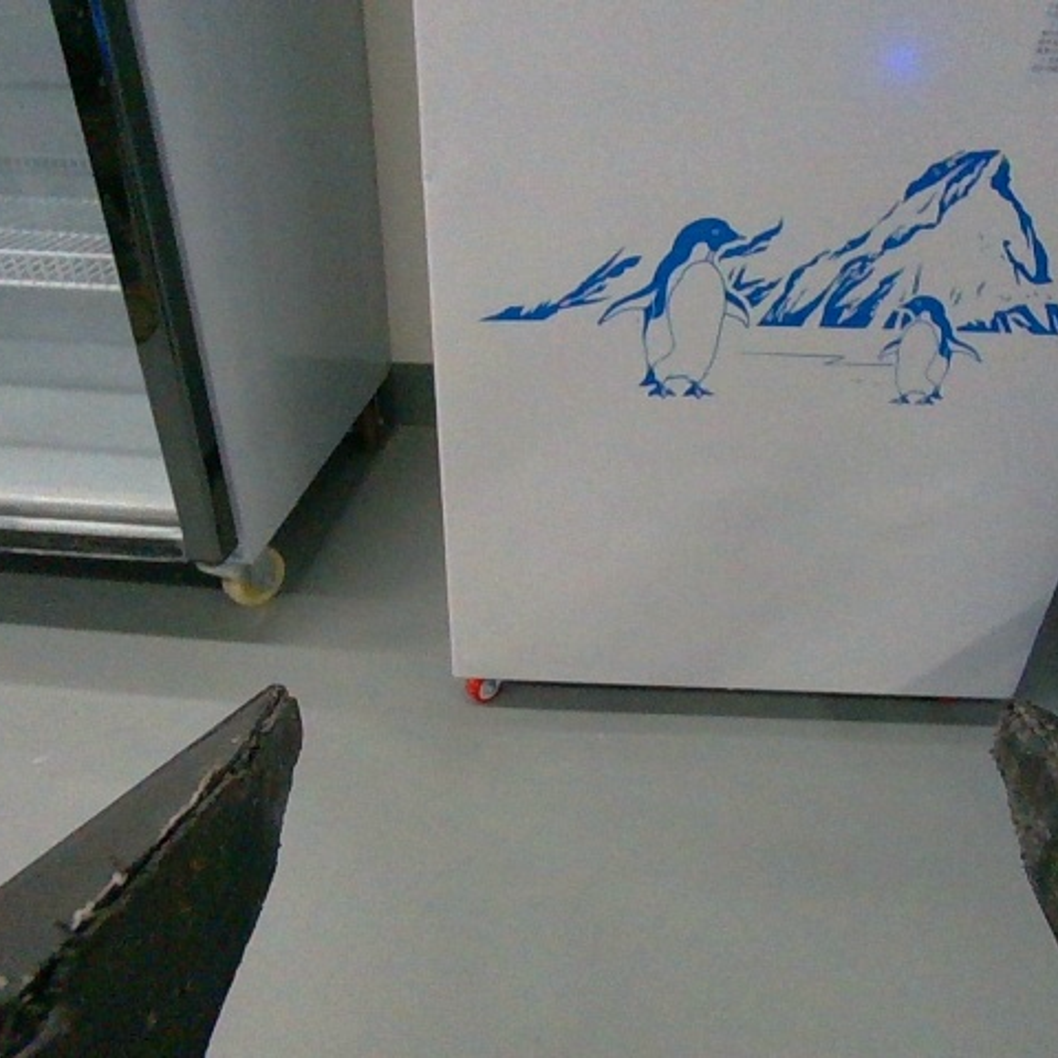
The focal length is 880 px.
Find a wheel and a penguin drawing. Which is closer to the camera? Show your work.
Wheel: at (256, 583), depth: about 91.6 cm
Penguin drawing: at (688, 298), depth: about 59.5 cm
Depths: 59.5 < 91.6
Answer: penguin drawing
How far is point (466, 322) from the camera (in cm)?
61.3
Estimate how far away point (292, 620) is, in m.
0.919
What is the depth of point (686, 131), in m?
0.545
